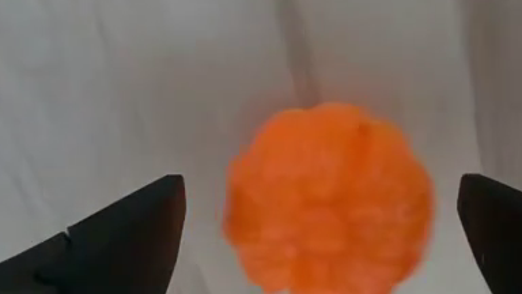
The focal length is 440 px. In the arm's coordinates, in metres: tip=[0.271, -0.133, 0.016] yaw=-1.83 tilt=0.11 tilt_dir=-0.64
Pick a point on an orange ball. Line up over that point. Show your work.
Orange ball: at (329, 210)
Going straight down, the gripper lands at: (326, 198)
Offset right in the picture: about -0.001 m
Offset up in the picture: about 0.004 m
Picture right, in the arm's axes = (cos(yaw), sin(yaw)) = (cos(-1.83), sin(-1.83)) = (-0.256, -0.967)
Picture up, in the arm's axes = (-sin(yaw), cos(yaw)) = (0.967, -0.256)
Move = offset right * picture right + offset up * picture up = -0.001 * (-0.256, -0.967) + 0.004 * (0.967, -0.256) = (0.004, 0.000) m
New position = tip + move = (0.271, -0.133) + (0.004, 0.000) = (0.275, -0.133) m
Length of the move = sqrt(0.004^2 + 0.000^2) = 0.004 m
Lined up already (within 0.02 m)? 0.004 < 0.02, so yes
